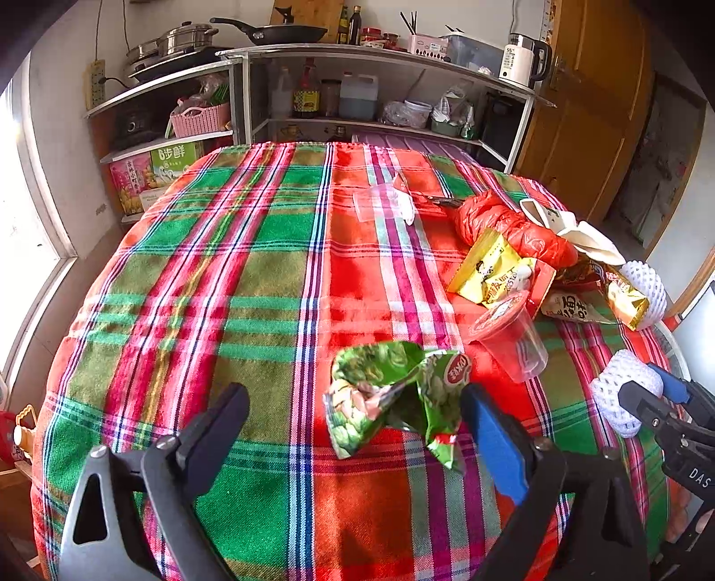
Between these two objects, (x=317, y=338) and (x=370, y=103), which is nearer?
(x=317, y=338)

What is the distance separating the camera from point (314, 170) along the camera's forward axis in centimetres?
28.7

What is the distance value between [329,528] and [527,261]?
176mm

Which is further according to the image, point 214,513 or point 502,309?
point 502,309

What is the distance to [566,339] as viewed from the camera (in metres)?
0.16

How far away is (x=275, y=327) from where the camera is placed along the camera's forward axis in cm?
14.6

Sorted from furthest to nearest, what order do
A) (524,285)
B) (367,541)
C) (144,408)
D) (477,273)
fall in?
(477,273)
(524,285)
(144,408)
(367,541)

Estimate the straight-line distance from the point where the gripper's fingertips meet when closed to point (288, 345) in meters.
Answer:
0.04

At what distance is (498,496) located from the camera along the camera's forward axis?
0.09 metres

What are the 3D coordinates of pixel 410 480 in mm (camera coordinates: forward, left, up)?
(101, -25, -75)

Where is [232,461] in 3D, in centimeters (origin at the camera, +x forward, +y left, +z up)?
(10.0, 5.4, -6.8)

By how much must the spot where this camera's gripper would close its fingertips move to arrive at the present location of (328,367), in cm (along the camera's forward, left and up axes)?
(0.5, 1.2, 0.5)

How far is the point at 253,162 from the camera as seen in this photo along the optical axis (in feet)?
0.97

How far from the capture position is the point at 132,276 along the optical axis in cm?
15.7

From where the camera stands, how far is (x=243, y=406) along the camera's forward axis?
0.325 feet

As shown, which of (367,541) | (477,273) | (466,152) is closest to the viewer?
(367,541)

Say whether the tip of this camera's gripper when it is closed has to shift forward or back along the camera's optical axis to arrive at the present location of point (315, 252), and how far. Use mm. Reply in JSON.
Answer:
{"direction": "forward", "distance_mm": 58}

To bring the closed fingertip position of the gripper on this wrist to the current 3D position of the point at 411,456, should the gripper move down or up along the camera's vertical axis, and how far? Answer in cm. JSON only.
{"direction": "down", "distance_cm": 3.1}

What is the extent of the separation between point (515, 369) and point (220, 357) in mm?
161

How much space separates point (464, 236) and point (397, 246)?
56 mm

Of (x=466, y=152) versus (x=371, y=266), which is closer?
(x=371, y=266)

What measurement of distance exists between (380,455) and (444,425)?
0.03 m

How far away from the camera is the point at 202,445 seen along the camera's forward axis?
0.223 ft

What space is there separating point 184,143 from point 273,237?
978mm

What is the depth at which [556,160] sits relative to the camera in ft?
2.89

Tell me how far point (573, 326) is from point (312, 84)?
3.907ft

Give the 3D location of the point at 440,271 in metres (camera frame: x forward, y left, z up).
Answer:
(0.191, -0.063, 0.026)
